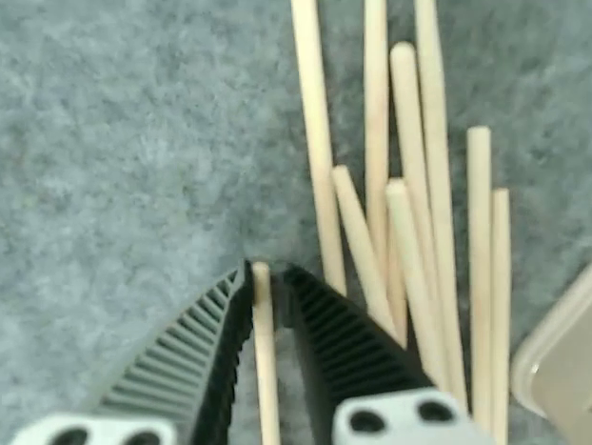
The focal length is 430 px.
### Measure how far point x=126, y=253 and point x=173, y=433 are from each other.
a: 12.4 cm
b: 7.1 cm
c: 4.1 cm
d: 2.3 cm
b: 7.1 cm

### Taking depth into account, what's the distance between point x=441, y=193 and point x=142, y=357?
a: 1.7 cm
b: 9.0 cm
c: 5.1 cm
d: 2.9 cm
b: 9.0 cm

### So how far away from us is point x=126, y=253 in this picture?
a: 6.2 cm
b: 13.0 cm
b: 13.0 cm

